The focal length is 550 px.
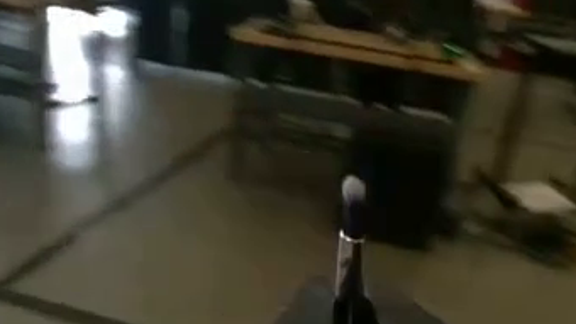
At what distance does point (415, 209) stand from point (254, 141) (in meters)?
1.314

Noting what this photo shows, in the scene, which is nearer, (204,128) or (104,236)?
(104,236)

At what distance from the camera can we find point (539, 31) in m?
2.801

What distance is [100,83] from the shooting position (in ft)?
12.082

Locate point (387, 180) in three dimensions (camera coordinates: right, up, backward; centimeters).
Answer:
(45.7, -8.8, -253.5)

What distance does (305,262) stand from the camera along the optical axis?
2.322 meters

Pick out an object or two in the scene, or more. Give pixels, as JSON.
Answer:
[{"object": "slim makeup brush", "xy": [348, 275]}]

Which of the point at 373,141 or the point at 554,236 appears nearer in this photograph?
the point at 373,141

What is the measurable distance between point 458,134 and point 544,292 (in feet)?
2.667

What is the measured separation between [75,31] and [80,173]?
1179 millimetres

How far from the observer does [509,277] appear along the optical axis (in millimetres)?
2464

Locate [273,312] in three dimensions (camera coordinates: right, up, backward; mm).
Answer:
(-52, -546, -1964)

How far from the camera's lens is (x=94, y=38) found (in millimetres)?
3638

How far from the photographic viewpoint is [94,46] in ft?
11.961

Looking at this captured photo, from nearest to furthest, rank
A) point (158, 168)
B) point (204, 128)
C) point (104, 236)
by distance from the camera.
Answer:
point (104, 236) → point (158, 168) → point (204, 128)

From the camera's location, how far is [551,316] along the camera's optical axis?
2206mm

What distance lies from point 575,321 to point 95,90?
304.4cm

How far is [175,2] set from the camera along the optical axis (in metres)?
4.595
